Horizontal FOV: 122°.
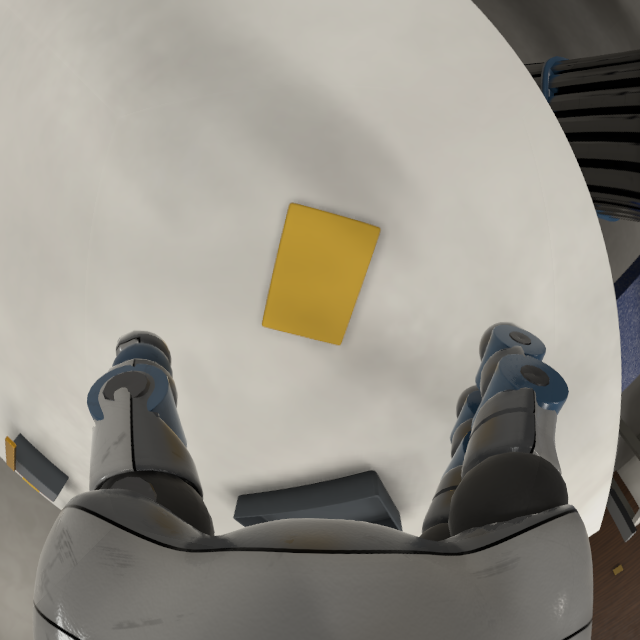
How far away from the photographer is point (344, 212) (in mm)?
180

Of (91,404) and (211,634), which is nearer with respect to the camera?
(211,634)

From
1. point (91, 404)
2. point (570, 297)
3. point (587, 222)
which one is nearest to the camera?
point (91, 404)

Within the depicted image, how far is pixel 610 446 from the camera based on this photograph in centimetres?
31.5

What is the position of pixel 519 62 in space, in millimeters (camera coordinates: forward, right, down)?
(120, 140, -181)

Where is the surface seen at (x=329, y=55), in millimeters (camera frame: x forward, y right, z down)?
(133, 6, -161)

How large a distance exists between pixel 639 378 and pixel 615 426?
6.719ft

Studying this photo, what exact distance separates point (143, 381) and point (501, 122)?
239mm

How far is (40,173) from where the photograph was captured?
0.155 m

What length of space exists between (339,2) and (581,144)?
0.445m

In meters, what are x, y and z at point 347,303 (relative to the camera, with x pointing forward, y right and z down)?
(0.203, 0.019, -0.011)

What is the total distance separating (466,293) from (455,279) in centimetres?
1.5

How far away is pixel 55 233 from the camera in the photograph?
0.593 ft

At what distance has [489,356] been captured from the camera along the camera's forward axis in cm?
9.1

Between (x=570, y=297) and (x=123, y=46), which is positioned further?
(x=570, y=297)

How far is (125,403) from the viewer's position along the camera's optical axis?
0.211 feet

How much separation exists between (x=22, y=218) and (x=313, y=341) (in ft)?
0.993

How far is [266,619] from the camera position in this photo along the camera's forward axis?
1.9cm

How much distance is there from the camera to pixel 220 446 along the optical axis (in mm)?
281

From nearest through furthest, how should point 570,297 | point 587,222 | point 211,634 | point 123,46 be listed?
point 211,634, point 123,46, point 587,222, point 570,297

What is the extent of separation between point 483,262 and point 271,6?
0.756 ft

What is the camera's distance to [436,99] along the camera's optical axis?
0.469 ft

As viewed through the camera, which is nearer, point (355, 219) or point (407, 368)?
point (355, 219)
